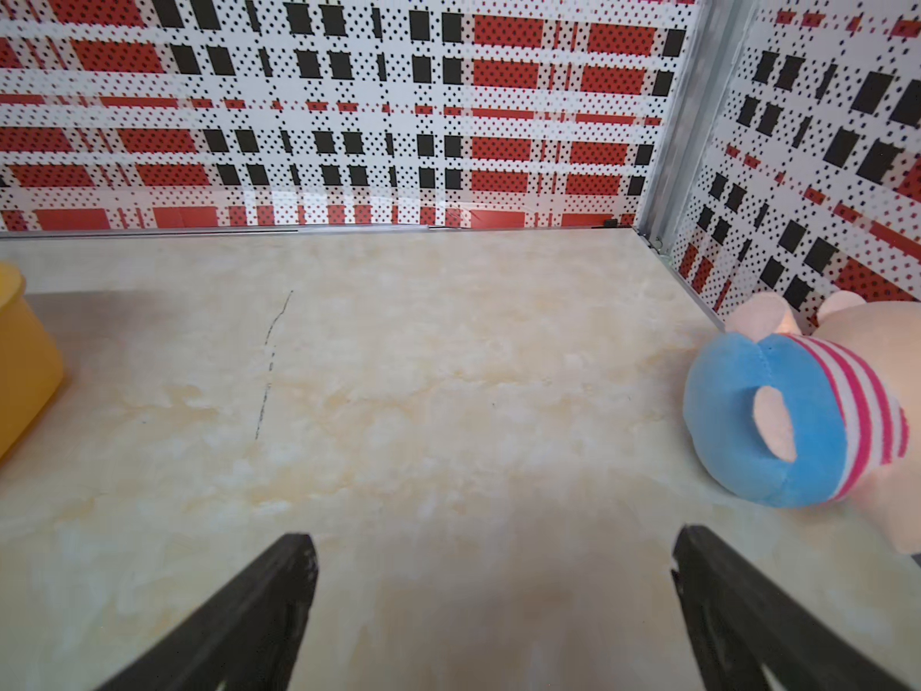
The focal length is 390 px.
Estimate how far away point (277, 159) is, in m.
0.434
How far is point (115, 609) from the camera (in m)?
0.167
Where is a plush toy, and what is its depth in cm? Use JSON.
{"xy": [887, 411], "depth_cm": 18.1}
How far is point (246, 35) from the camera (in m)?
0.365
